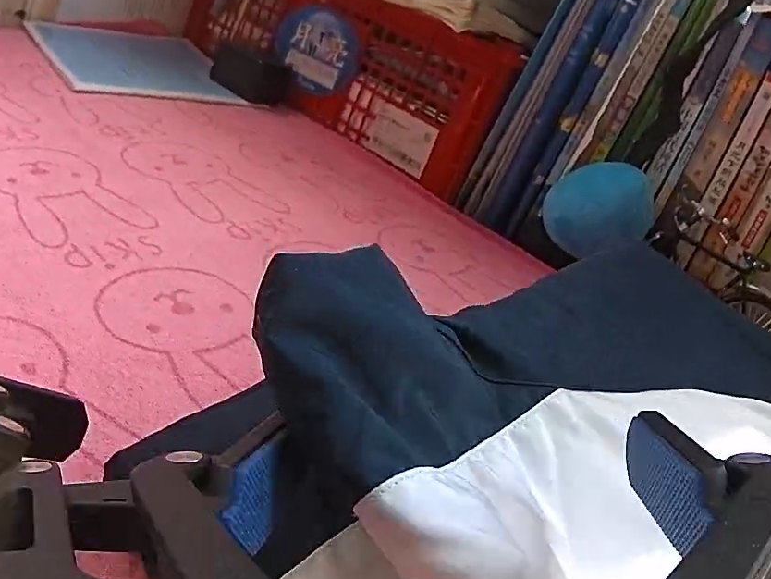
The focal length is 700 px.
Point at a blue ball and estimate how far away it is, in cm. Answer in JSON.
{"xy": [601, 208], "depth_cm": 46.3}
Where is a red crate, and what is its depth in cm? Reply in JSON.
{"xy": [421, 95], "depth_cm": 53.7}
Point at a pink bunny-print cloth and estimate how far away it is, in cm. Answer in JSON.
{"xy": [87, 245], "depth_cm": 28.9}
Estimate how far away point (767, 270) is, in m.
0.479
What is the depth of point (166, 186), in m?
0.374
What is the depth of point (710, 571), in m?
0.066
